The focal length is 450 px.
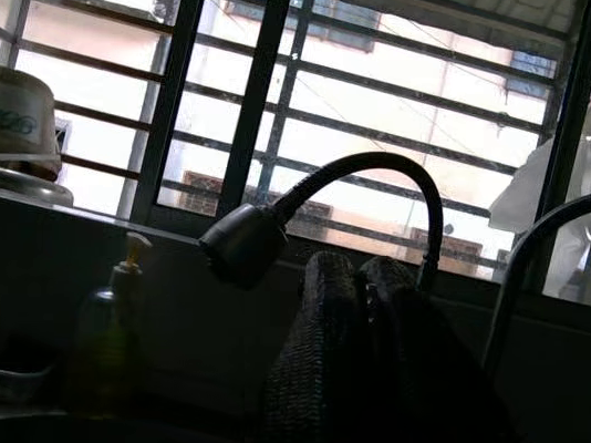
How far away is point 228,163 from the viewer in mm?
630

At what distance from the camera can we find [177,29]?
0.65m

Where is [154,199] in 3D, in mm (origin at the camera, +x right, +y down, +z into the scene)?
(-195, -30, 633)

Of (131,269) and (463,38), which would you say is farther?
(463,38)

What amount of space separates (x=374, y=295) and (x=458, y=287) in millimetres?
581

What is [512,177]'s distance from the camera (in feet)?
2.15

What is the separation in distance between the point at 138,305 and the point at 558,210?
406 mm

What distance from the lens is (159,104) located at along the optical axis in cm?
63.9

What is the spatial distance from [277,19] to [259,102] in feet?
0.39

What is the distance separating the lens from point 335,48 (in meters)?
0.68

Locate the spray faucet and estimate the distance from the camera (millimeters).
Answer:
[250,239], 297 millimeters

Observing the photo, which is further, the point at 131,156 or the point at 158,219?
the point at 131,156

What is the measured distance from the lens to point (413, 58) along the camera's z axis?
693 mm

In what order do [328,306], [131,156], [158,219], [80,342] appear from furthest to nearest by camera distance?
[131,156]
[158,219]
[80,342]
[328,306]

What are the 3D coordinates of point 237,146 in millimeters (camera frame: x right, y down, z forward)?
(-80, -104, 633)

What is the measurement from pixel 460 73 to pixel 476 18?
95 mm

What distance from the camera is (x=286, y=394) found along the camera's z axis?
2.47 inches

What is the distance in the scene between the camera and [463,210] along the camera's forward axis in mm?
667
